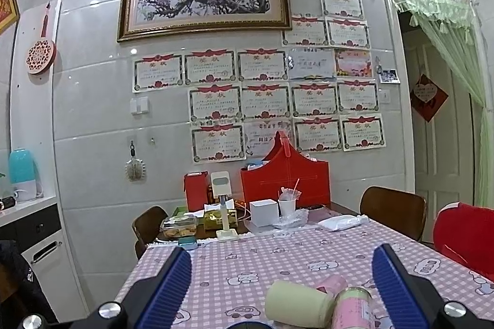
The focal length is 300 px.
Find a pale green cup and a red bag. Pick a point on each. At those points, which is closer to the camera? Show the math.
Pale green cup: at (300, 304), depth ≈ 46.1 cm
Red bag: at (285, 179), depth ≈ 137.4 cm
Compare the depths: 46.1 < 137.4
Closer to the camera: pale green cup
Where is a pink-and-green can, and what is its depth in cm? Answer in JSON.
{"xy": [353, 324], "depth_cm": 36.9}
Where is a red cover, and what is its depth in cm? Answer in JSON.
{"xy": [484, 246], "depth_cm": 71.3}
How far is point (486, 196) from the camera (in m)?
1.96
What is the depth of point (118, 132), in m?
1.38
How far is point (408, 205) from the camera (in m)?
1.08
